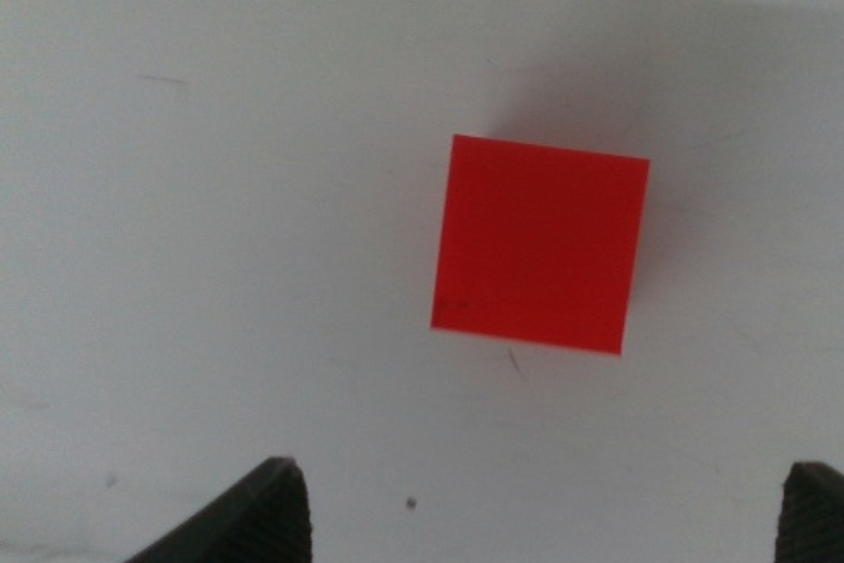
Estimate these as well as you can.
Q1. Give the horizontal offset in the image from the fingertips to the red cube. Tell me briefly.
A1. Roughly 0.5 cm to the right for the red cube.

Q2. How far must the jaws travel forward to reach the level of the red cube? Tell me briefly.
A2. 8.7 cm in the pointing direction.

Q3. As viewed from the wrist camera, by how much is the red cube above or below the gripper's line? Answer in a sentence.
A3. Move 3.1 cm up.

